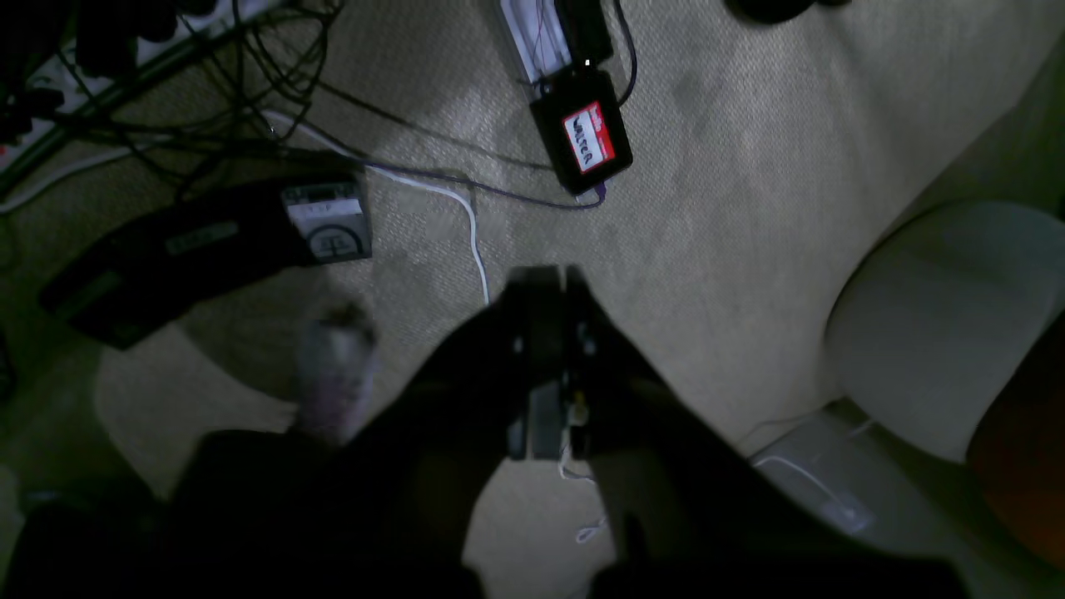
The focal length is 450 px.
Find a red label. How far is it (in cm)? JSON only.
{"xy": [582, 132], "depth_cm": 58.8}
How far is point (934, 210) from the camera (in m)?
1.04
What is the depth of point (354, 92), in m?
0.55
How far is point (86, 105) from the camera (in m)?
0.41
